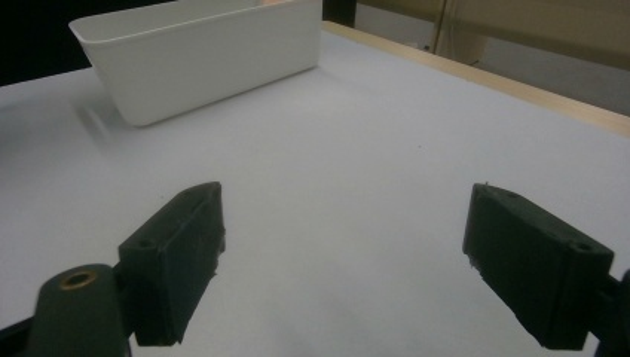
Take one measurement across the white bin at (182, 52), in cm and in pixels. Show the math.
Actual span ≈ 25.5 cm
Edge pixels: (98, 74), (319, 35)
Apparent span = √((319 - 98)² + (74 - 35)²) = 224 px
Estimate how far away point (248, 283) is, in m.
0.210
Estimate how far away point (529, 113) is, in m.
0.357
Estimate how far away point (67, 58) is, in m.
0.513
